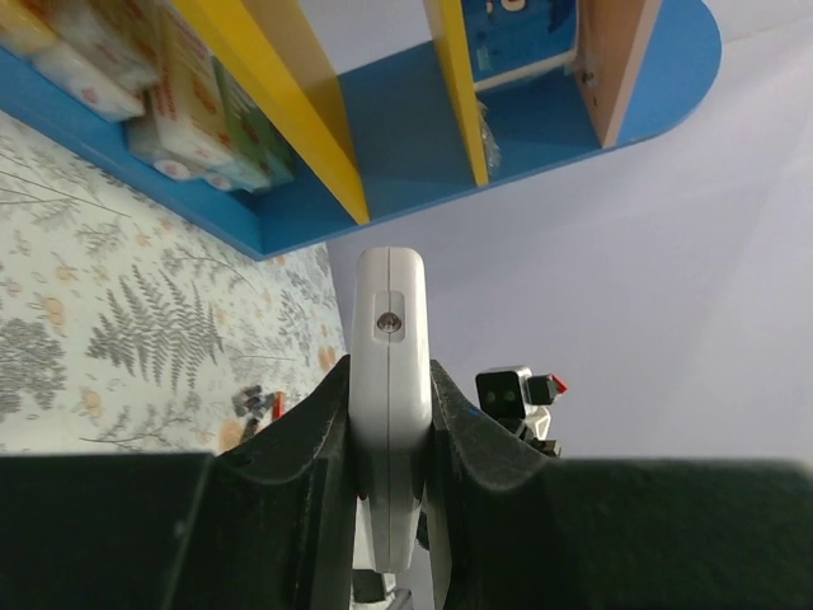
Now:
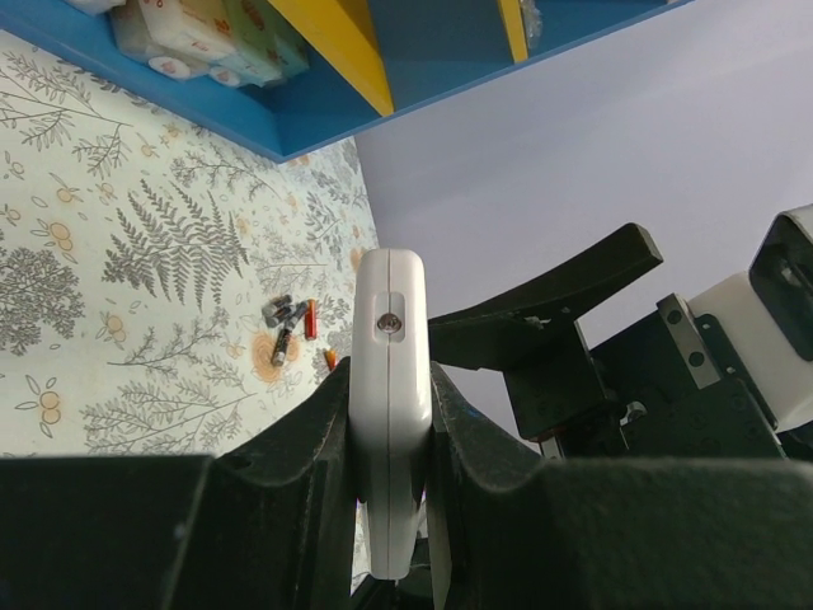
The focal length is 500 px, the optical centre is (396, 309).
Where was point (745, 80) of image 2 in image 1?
[669, 213]
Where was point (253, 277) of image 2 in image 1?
[226, 365]
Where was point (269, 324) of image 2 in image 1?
[239, 413]
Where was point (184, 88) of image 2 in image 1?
[182, 188]
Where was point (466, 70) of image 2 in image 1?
[435, 189]
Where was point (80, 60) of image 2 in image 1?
[93, 156]
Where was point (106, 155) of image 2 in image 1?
[104, 240]
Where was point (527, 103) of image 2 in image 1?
[486, 222]
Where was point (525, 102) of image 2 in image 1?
[483, 221]
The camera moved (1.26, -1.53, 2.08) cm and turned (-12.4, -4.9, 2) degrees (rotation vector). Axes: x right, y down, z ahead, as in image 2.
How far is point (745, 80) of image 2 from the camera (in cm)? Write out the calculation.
In image 1: (669, 213)
Lens distortion: small
Corrected for the turn = (669, 213) rotated by (12.4, 4.9, -2) degrees = (745, 73)
Disparity in y = 73 - 80 = -7 px, too small to triangulate
Depth: about 67.7 cm
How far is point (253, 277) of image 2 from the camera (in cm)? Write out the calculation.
In image 1: (226, 365)
Lens distortion: small
Corrected for the turn = (226, 365) rotated by (12.4, 4.9, -2) degrees = (273, 261)
Disparity in x = 273 - 253 = 20 px
Pixels from centre = 273 - 396 = -123 px
Depth = (focal length * move right - pixels from centre * move ahead) / disparity = (500 * 1.26 - (-123) * 2.08) / 20 = (630 - (-255.84)) / 20 = 885.84 / 20 = 44.3 cm
